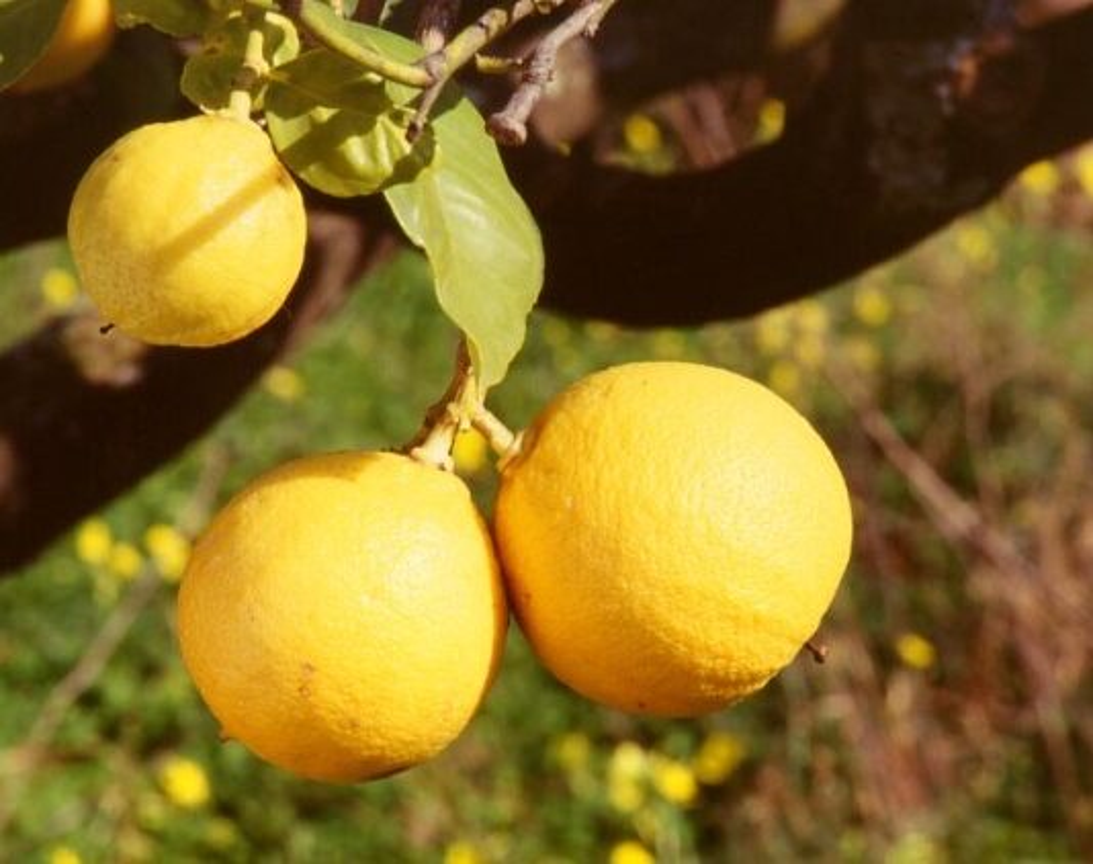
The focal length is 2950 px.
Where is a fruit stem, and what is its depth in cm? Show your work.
Position in the image: (447, 416)
Edges: (426, 463), (465, 340)
Span in pixels = √((465 − 426)² + (463 − 340)²) = 129 px
True span ≈ 2.8 cm
Depth = focal length × true span / span in pixels = 2950 × 2.8 / 129 = 64.0 cm
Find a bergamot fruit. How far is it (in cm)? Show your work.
Position in the image: (672, 535)
Edges: (586, 695), (750, 383)
Span in pixels = √((750 − 586)² + (695 − 383)²) = 352 px
True span ≈ 7.4 cm
Depth = focal length × true span / span in pixels = 2950 × 7.4 / 352 = 62.0 cm
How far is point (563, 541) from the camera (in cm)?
61.2
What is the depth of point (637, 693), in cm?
62.3
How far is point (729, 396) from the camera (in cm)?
63.4
